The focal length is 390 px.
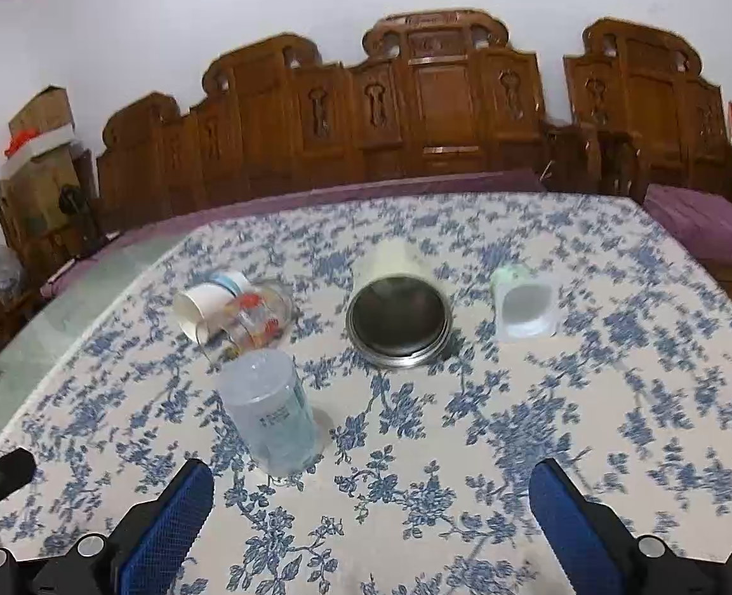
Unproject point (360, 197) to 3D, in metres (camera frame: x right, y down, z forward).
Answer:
(-0.017, -0.325, 1.245)

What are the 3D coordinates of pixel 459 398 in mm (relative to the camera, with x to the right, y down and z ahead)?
(78, 82, 308)

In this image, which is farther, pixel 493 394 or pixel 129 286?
pixel 129 286

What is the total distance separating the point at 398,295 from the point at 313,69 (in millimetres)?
1353

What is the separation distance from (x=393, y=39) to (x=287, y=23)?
0.437 metres

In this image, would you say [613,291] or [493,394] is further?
[613,291]

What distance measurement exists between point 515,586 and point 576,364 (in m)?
0.210

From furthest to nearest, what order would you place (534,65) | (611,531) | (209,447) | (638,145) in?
1. (534,65)
2. (638,145)
3. (209,447)
4. (611,531)

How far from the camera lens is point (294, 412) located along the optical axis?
24.7cm

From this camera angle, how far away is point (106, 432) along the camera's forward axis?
0.334 meters

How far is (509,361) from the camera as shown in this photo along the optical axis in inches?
13.16

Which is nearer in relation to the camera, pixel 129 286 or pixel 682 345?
pixel 682 345

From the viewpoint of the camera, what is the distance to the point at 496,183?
1.176 m

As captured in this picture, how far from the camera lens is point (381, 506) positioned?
23.4cm

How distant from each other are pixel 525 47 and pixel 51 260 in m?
2.220

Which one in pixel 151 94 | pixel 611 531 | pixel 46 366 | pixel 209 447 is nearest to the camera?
pixel 611 531

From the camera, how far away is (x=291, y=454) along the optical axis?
25.8cm

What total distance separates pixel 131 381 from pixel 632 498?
1.694 ft

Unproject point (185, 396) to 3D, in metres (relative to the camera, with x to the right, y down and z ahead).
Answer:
(-0.189, 0.098, 0.367)

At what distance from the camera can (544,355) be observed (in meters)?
0.333

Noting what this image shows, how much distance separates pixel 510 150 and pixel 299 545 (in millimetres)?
1368

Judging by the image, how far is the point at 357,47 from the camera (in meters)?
1.288

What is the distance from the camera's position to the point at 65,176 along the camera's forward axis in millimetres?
1577
